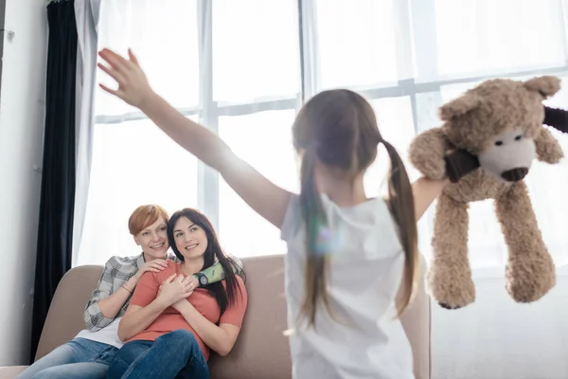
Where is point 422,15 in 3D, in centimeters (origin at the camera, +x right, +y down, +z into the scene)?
(65, -81, 250)

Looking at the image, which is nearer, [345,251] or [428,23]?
[345,251]

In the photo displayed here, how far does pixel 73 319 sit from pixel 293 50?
166 centimetres

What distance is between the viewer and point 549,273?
93cm

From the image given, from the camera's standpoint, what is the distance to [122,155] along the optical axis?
296 cm

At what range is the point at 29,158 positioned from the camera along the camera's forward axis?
3.02 m

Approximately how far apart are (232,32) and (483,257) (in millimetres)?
1704

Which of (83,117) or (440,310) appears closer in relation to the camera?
(440,310)

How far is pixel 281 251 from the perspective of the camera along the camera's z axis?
2.56 meters

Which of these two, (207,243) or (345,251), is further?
(207,243)

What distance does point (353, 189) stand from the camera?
99 cm

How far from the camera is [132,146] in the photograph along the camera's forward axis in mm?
2953

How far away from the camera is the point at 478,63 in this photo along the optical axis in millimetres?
2408

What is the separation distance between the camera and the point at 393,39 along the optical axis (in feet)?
8.32

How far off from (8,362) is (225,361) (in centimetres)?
139

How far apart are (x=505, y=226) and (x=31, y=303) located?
2663 mm

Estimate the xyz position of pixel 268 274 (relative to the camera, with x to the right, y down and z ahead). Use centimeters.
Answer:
(-6, 34, 215)

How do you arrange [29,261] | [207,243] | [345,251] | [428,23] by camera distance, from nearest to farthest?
1. [345,251]
2. [207,243]
3. [428,23]
4. [29,261]

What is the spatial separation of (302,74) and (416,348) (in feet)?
4.84

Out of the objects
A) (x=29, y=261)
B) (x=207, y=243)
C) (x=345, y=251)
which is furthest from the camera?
(x=29, y=261)

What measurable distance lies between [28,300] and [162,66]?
4.81 feet

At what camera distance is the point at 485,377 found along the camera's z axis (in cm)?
216

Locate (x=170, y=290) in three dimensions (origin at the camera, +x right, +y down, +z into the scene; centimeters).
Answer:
(-41, 36, 193)
